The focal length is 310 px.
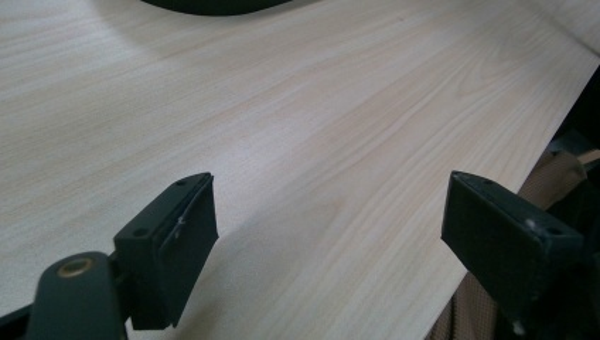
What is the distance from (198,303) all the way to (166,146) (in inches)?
2.84

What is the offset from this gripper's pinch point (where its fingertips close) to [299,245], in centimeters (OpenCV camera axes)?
(-1.0, 2.7, 2.8)

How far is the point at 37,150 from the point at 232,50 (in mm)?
110

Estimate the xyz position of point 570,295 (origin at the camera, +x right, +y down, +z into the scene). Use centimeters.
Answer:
(5.4, 2.5, 6.1)

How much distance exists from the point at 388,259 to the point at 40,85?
18.4 centimetres

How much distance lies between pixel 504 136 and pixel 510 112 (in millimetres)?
30

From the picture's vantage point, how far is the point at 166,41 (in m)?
0.17

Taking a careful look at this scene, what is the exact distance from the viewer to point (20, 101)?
0.14m

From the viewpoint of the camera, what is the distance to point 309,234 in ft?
0.48

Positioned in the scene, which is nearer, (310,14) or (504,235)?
(504,235)

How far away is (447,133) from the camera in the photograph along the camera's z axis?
20.5cm

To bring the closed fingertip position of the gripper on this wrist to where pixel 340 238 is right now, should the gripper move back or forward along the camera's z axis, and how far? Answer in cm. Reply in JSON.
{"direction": "forward", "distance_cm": 3.5}

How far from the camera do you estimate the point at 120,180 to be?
0.13m

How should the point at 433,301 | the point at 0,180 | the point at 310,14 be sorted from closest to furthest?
the point at 0,180 < the point at 433,301 < the point at 310,14

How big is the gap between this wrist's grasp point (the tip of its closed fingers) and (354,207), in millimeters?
50

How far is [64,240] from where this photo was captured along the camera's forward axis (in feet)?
0.38

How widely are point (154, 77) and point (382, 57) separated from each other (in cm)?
15.4

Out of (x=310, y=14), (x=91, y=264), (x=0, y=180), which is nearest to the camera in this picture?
(x=91, y=264)

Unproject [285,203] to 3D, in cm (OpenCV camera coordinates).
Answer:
(-0.7, 1.6, 14.9)

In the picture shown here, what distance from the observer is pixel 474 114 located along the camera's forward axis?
0.22 m

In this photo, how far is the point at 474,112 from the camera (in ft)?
0.74

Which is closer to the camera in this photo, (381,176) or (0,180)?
(0,180)

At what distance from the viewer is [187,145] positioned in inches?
5.83

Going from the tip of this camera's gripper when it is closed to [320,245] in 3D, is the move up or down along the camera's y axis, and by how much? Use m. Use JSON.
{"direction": "down", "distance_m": 0.028}

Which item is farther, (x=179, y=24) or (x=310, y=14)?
(x=310, y=14)

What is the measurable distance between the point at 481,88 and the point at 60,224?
280 mm

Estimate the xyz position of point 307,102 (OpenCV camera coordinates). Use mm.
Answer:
(4, -40, 182)
